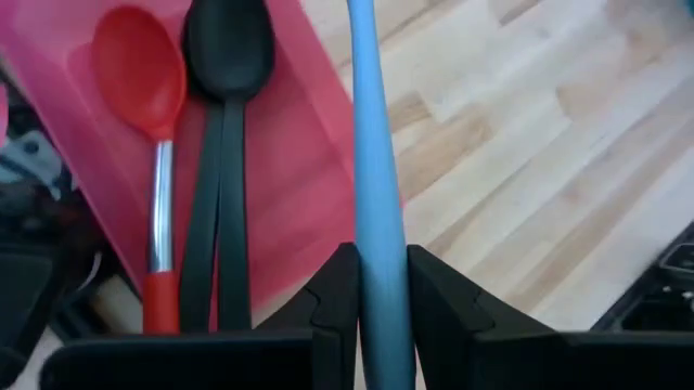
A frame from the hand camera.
Operator: Roughly how much farther back than the black spoon @ (226, 49) is the pink tray @ (293, 141)? Use a full sentence.
Robot: The pink tray @ (293, 141) is more remote from the camera than the black spoon @ (226, 49) by 1.6 in.
Operator: How far would I have to move to get from the red spoon @ (139, 81) to the pink tray @ (293, 141) in a straight line? Use a full sentence.
Robot: The distance separating the red spoon @ (139, 81) and the pink tray @ (293, 141) is roughly 5.1 in.
Operator: How far does the spot at pixel (226, 88) lie from the point of view of this shot? Use a full sentence.
Robot: The spot at pixel (226, 88) has a depth from the camera of 10.8 in.
Operator: I'd like to know the distance between the black spoon @ (226, 49) and the spot at pixel (409, 177). Use a full sentence.
Robot: The actual distance between the black spoon @ (226, 49) and the spot at pixel (409, 177) is close to 7.6 in.
Operator: Need depth of the red spoon @ (139, 81) from the camera. Use a full sentence.
Robot: The estimated depth of the red spoon @ (139, 81) from the camera is 10.9 in.
